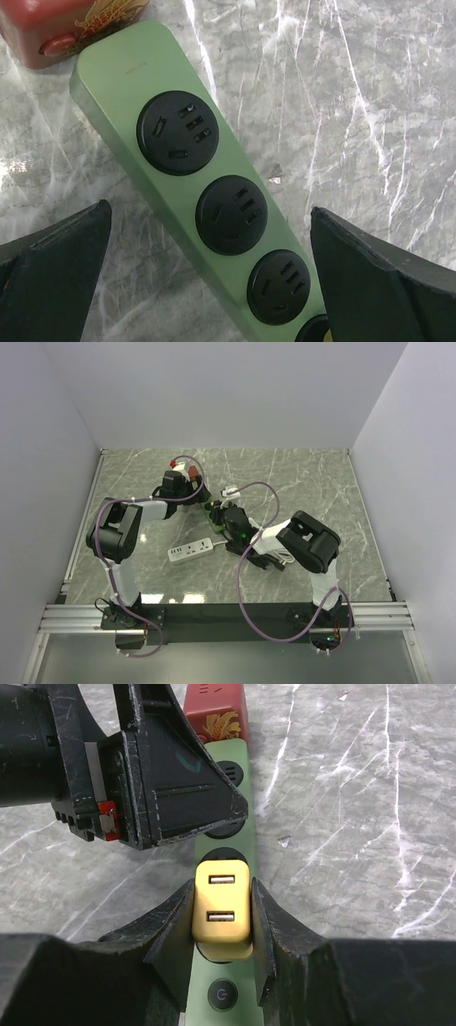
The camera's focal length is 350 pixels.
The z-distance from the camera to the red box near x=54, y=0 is 10.6 cm.
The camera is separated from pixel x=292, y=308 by 17.1 cm.
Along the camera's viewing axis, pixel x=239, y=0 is 20.1 cm out.
